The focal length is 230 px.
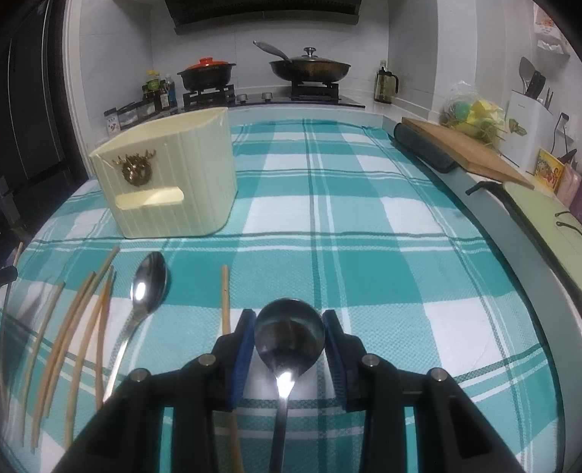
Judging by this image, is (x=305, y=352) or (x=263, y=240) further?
(x=263, y=240)

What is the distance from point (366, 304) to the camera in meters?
0.183

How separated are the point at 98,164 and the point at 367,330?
311 mm

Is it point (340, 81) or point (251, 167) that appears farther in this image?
point (340, 81)

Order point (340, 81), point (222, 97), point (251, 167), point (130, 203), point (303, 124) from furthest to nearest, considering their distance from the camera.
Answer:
1. point (340, 81)
2. point (222, 97)
3. point (303, 124)
4. point (251, 167)
5. point (130, 203)

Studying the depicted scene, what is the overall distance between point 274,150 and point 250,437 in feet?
1.533

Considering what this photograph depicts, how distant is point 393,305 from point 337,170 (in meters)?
0.262

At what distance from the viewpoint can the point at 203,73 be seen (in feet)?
2.263

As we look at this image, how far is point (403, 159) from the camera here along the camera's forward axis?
0.451 m

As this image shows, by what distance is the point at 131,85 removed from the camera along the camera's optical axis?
724 mm

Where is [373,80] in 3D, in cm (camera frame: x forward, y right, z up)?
(96.8, 43.3, 82.9)

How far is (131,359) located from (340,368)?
167 millimetres

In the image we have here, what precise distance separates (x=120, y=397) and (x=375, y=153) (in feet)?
1.754

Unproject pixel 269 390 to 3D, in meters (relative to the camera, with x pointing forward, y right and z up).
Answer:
(0.130, -0.014, -0.102)

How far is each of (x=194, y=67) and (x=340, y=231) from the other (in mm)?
896

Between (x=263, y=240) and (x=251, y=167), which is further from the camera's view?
(x=251, y=167)

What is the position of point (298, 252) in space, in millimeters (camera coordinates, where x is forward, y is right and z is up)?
(231, 7, -16)

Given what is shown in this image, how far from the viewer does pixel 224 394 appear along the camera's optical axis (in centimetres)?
5.8

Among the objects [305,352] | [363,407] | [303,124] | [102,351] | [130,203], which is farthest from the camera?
[303,124]

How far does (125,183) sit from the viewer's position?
200 millimetres

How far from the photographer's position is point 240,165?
40.4 centimetres

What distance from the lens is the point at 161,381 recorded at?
5.9cm

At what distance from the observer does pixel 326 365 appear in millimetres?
144
